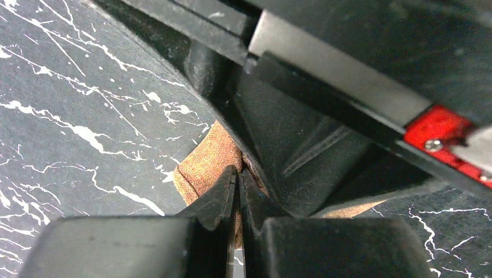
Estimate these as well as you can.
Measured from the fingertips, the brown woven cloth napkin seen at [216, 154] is 0.6 in away.
